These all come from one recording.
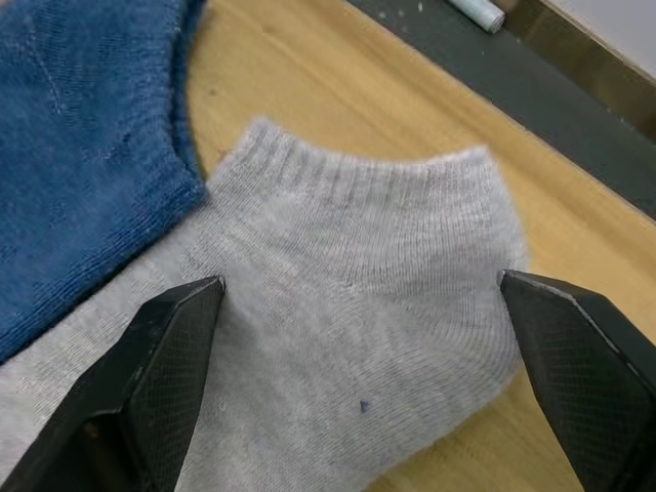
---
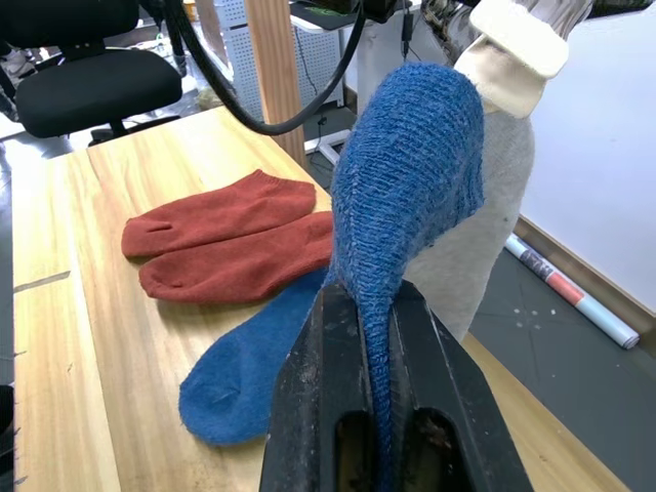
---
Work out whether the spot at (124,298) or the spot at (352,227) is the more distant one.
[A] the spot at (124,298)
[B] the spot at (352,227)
A
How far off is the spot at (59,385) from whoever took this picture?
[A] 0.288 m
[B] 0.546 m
A
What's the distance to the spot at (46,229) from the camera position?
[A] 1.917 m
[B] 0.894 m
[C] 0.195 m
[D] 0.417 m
D
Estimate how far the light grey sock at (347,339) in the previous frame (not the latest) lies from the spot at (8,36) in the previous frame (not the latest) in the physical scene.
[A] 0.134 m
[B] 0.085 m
A
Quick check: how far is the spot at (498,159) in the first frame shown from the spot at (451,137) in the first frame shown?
0.017 m
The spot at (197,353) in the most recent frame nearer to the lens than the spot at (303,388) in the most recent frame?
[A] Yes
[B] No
B
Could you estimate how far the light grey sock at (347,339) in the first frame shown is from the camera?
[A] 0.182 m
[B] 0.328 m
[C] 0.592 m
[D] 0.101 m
D
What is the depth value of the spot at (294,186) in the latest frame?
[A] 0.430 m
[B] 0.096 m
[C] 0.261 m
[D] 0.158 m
A
